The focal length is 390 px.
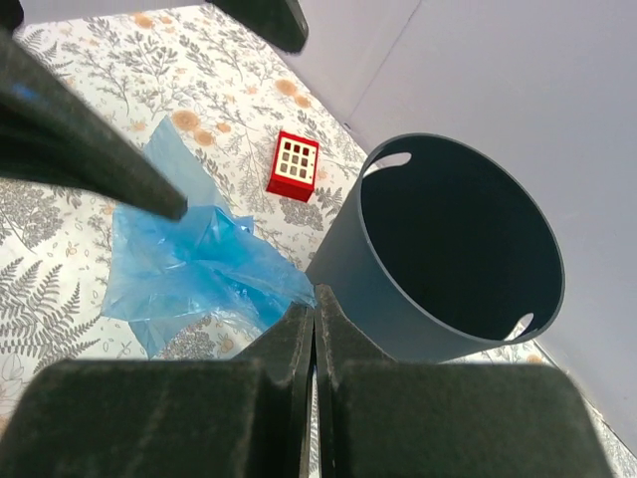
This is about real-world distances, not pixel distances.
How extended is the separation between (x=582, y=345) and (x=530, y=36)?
1.414ft

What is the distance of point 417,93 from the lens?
57.5cm

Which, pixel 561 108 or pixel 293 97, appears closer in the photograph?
pixel 561 108

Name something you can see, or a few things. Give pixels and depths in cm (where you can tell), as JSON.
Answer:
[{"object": "bin wall", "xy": [398, 289], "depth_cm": 25.8}, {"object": "red-and-white tile", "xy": [296, 164], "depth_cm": 56.5}, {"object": "film", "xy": [199, 261]}]

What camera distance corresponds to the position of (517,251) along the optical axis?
1.207 ft

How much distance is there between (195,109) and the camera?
59.7 centimetres

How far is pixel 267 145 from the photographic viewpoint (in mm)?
609

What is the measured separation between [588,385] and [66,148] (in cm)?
72.3

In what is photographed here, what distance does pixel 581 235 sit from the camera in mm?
503

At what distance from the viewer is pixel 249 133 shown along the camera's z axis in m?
0.609

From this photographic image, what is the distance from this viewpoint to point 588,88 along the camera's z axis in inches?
16.87

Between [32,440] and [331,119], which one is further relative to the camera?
[331,119]

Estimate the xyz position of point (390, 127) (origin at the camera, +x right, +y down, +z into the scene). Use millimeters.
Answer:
(117, -188, 636)

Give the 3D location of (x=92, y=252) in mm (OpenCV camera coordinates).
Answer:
(-258, 10, 441)

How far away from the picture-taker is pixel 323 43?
0.652 m

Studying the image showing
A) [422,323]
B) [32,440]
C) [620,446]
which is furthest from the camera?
[620,446]

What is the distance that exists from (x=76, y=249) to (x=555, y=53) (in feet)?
1.914
